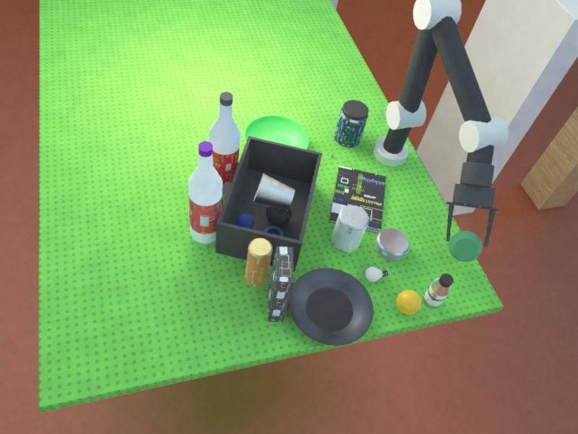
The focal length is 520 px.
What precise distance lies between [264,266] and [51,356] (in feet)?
1.564

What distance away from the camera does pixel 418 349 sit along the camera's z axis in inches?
85.58

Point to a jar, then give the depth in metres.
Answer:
(351, 124), 1.472 metres

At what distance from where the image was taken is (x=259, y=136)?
1.522m

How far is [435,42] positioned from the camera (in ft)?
4.022

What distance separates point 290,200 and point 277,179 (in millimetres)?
202

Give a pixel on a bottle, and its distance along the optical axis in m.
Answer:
(438, 291), 1.193 m

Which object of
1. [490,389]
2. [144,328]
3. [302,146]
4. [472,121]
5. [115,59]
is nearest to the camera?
[144,328]

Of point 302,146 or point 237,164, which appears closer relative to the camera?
point 237,164

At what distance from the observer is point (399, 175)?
4.953 feet

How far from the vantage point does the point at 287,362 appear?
6.781 feet

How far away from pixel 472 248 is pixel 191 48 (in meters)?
1.129

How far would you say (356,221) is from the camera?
1.242m

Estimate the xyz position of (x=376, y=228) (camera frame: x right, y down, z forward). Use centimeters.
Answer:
(23.1, 3.0, 136.7)

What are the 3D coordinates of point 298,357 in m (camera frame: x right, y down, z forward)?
(0.036, 0.567, 2.083)

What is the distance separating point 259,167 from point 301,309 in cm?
43.7

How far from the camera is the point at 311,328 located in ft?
3.831

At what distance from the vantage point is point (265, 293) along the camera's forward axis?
3.995 ft

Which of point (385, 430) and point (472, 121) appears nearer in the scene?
point (472, 121)

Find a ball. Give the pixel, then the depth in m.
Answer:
[245,220], 1.280 m
